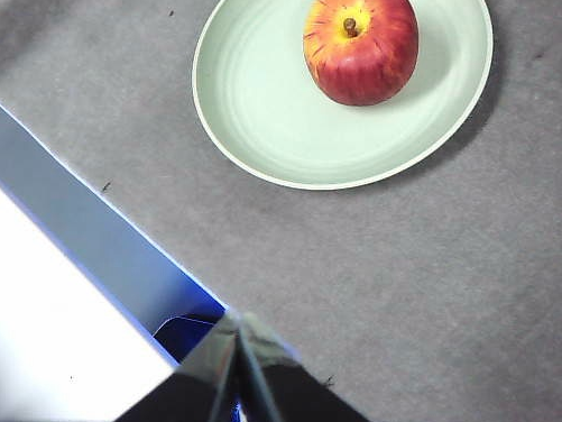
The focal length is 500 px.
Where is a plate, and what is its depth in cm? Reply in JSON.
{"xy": [264, 110], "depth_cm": 36.8}
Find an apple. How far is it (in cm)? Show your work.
Pixel: (360, 39)
Edge pixels: (303, 42), (417, 42)
Size in the image = 417 - 303 = 114 px
Real size ~ 6.6 cm
Depth = focal length * real size / size in the image = 500 * 6.6 / 114 = 28.9 cm
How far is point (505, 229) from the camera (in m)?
0.30
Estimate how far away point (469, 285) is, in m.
0.30
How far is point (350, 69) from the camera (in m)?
0.29
